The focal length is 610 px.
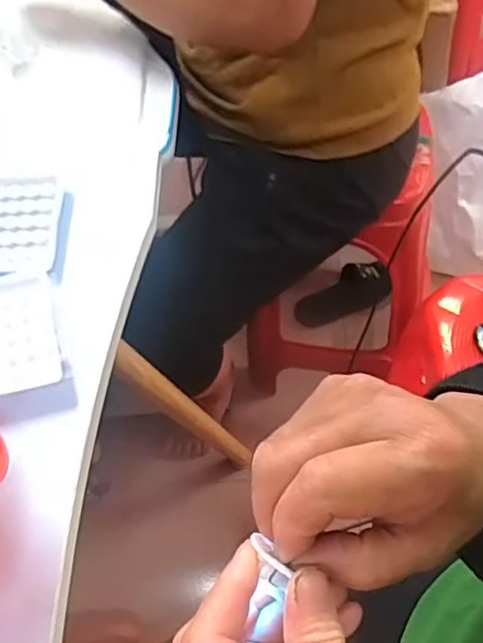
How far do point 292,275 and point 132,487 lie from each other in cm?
52.2

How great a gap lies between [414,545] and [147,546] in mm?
929

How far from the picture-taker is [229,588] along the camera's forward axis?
0.652 feet

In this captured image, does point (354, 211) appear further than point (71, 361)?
Yes

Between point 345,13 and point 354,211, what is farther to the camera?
point 354,211

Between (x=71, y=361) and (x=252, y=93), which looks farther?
(x=252, y=93)

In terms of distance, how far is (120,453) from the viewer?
1.134 m

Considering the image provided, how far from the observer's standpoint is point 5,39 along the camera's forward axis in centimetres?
72.8

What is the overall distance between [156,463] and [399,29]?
2.522ft

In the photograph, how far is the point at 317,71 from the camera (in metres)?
0.737

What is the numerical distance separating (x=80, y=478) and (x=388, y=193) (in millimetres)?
613

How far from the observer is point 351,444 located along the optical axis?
199mm

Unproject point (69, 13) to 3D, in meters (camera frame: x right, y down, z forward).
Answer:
(-0.173, -0.307, 0.798)

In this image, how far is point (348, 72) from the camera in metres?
0.749

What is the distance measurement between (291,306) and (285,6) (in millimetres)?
784

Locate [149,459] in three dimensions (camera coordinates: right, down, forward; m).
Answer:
(-0.168, 0.265, 1.141)

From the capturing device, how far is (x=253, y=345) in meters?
1.139

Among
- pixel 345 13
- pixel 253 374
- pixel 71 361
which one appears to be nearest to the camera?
pixel 71 361

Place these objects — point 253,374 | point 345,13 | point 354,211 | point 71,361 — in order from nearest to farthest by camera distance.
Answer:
1. point 71,361
2. point 345,13
3. point 354,211
4. point 253,374

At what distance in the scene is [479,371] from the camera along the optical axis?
0.277 meters

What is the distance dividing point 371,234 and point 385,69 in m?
0.247

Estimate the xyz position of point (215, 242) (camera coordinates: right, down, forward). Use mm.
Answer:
(-25, -78, 756)

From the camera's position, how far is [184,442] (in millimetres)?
1161
